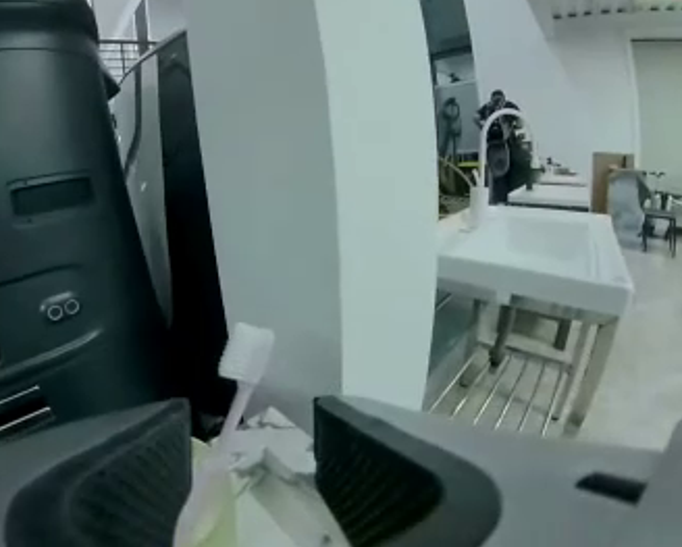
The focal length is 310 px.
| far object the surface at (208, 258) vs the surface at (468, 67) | surface at (468, 67) |
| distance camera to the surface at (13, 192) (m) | 0.26 |
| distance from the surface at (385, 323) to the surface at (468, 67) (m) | 6.32 |
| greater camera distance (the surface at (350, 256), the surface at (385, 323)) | surface at (385, 323) |
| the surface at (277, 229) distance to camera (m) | 0.31 |
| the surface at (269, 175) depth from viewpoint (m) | 0.30 |
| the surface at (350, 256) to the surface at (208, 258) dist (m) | 0.47 |
